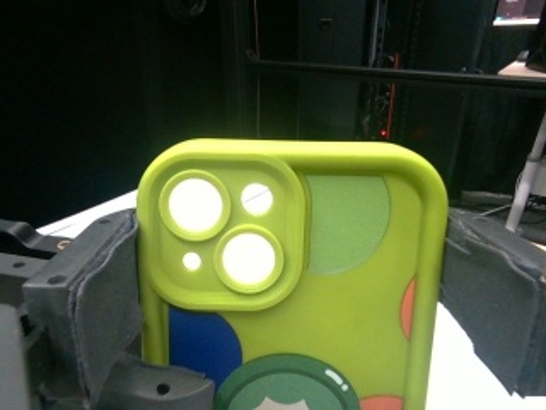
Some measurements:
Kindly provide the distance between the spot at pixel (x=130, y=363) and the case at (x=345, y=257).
5.7 cm
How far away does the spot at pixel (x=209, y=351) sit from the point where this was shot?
9.3 cm
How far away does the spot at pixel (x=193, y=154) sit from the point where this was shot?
8.2 cm
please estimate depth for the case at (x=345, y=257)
8.8 cm
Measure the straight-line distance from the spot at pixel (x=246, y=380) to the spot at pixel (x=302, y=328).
2.0 cm
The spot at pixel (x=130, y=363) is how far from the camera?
8.6 cm
